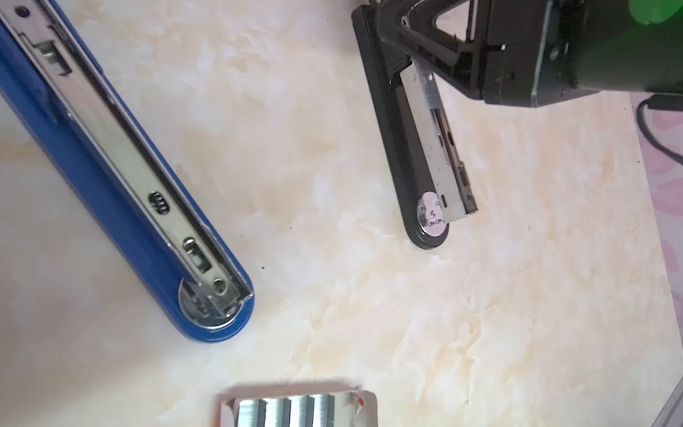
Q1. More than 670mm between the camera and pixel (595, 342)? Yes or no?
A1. No.

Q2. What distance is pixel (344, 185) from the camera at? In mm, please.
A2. Approximately 229mm.

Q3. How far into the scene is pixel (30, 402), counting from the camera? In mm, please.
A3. Approximately 136mm.

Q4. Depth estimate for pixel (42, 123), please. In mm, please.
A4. Approximately 151mm.

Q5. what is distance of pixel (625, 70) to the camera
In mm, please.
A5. Approximately 137mm.

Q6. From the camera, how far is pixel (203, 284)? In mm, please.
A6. Approximately 151mm.

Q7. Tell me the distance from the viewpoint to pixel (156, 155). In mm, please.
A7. Approximately 153mm.

